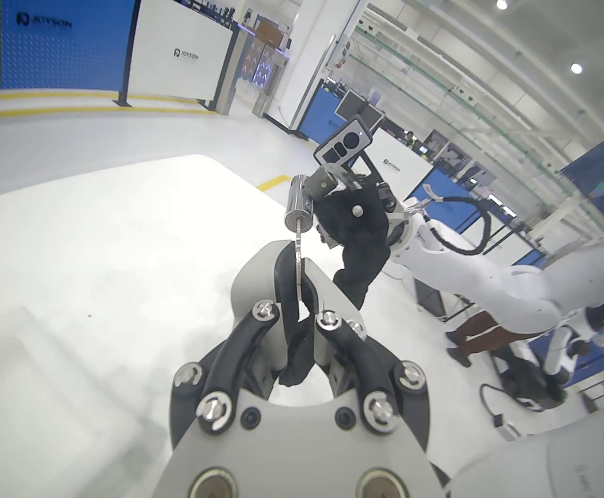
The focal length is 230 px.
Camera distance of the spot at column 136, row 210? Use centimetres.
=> 39.1 centimetres.
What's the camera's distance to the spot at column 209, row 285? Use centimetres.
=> 36.1 centimetres.
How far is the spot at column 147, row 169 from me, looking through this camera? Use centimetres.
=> 48.7 centimetres.
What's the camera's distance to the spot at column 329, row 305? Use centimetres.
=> 9.9 centimetres.
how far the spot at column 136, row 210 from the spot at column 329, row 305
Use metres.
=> 0.432 metres.
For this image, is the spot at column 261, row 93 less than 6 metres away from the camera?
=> Yes.
